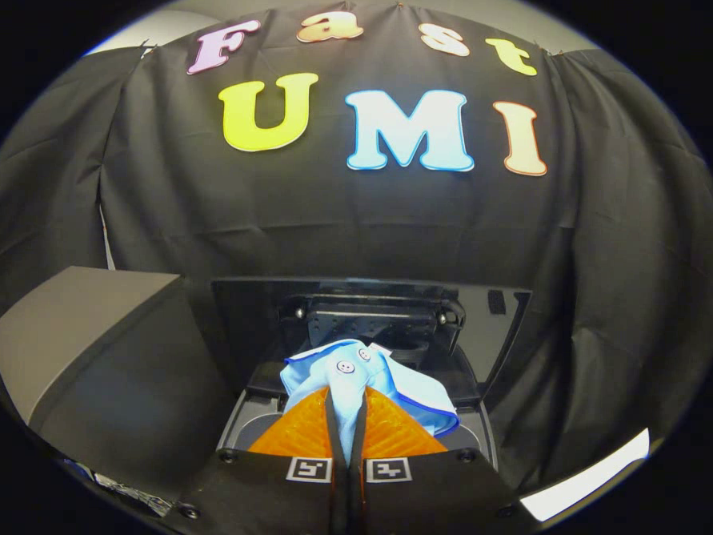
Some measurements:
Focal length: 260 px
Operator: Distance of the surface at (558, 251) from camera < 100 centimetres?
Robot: yes
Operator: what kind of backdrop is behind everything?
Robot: a black curtain
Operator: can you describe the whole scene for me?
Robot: a wide fisheye view looks past a black gripper with orange fingers and small square markers, which is pinching some light blue fabric. beyond it there's a dark piece of equipment with a glossy panel, and a grey and black boxy object sits on the left. black curtains hang behind, with colourful letters spelling "fast umi".
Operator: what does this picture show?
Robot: a gripper with orange fingers is holding a light blue piece of fabric with buttons, in front of a black curtain with colourful letters on it.
